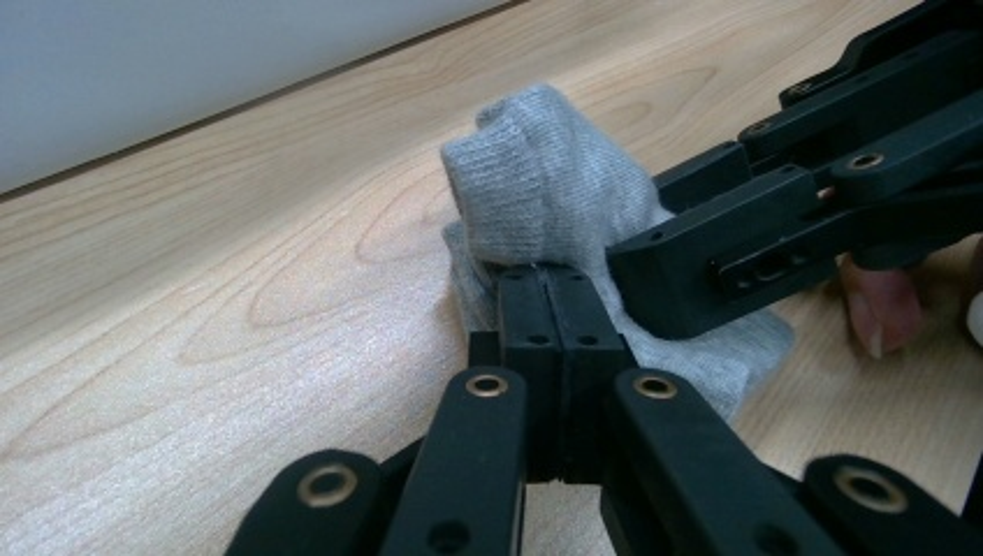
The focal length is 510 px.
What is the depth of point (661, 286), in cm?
9.6
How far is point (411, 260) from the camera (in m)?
0.130
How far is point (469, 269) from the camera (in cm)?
10.1
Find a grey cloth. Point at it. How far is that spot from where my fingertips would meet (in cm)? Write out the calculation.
Where the fingertips would meet: at (534, 311), depth ~ 11.4 cm
Grey cloth: at (555, 193), depth ~ 8.4 cm
Ahead = object depth - fingertip depth = 8.4 - 11.4 = -3.0 cm
Right of the fingertips ~ 0.1 cm
Down from the fingertips ~ -2.2 cm
Straight-line distance = sqrt(ahead**2 + right**2 + down**2) = sqrt((-3.0)**2 + 0.1**2 + (-2.2)**2) = 3.7 cm
